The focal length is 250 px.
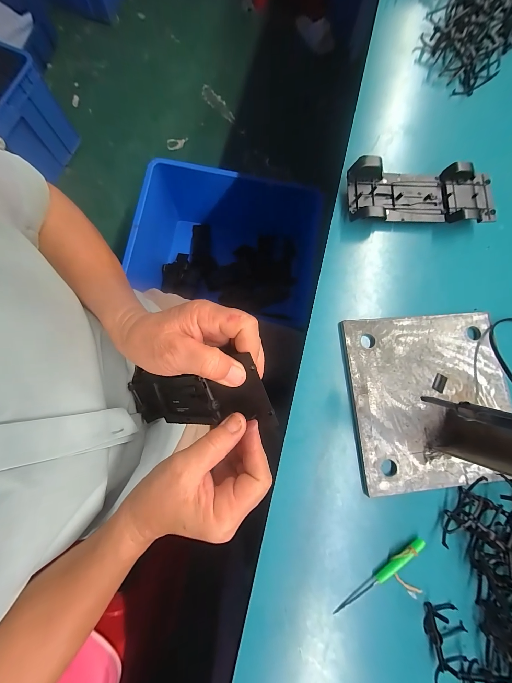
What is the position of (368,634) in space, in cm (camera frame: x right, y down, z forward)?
(11.2, 29.4, 25.0)

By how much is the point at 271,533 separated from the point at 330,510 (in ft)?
0.220

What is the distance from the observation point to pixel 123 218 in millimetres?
1105

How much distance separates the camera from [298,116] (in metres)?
1.061

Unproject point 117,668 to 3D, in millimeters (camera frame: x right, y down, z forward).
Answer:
(-231, 546, 417)

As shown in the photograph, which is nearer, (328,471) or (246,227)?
(328,471)

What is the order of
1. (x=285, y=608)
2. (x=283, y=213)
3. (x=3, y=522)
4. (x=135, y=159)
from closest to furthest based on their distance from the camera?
(x=3, y=522), (x=285, y=608), (x=283, y=213), (x=135, y=159)

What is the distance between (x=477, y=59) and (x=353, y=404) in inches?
22.00

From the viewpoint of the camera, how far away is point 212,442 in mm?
196

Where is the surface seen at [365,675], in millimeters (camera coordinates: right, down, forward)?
(108, 329, 246)

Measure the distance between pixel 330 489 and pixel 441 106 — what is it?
1.976 feet

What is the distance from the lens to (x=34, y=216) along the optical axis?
0.231m

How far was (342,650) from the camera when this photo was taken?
24.6cm

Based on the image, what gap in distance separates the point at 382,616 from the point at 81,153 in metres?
1.643

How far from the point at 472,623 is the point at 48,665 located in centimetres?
39.5

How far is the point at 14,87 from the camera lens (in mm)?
813

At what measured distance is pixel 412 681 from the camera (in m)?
0.244

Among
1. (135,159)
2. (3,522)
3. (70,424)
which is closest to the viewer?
(3,522)

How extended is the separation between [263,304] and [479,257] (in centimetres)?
80.6

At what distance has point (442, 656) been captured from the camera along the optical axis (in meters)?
0.244

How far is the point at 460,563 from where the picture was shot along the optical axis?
26.7cm

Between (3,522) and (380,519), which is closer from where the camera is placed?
(3,522)

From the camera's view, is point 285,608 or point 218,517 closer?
point 218,517
